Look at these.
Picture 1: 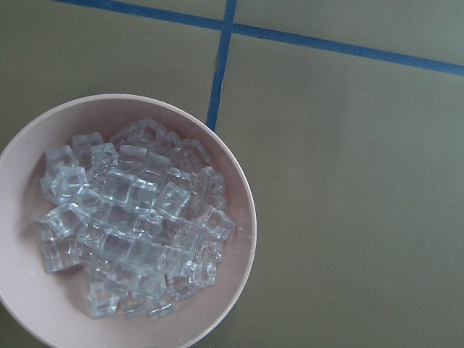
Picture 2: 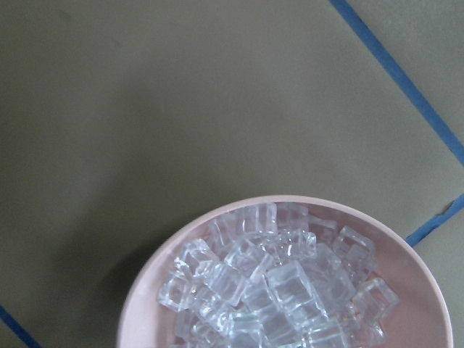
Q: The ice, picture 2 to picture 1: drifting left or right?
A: Left
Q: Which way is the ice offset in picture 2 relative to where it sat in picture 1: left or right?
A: Right
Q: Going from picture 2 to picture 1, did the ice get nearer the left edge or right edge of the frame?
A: Left edge
